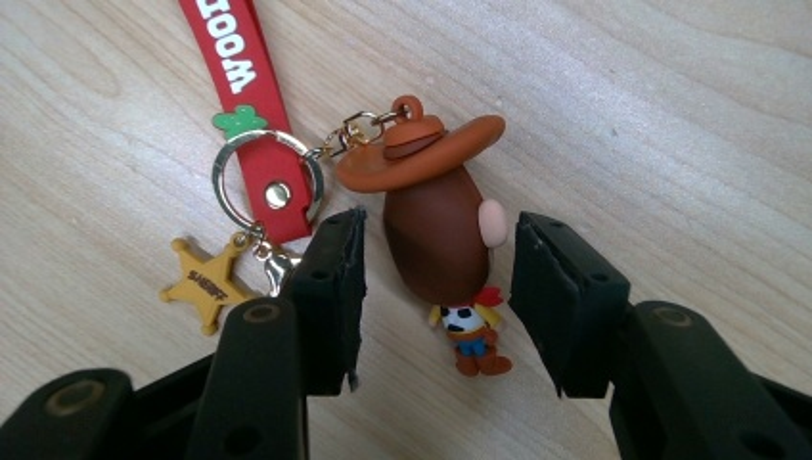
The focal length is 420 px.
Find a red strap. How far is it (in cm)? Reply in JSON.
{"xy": [225, 22], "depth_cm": 11.0}
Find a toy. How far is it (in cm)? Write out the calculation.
Position in the image: (443, 225)
Edges: (342, 183), (505, 221)
Size in the image = √((505 − 342)² + (221 − 183)²) = 167 px
True size ≈ 3.4 cm
Distance = focal length × true size ÷ size in the image = 420 × 3.4 ÷ 167 = 8.6 cm
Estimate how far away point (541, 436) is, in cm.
12.5
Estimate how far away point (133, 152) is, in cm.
12.2
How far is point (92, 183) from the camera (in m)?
0.123
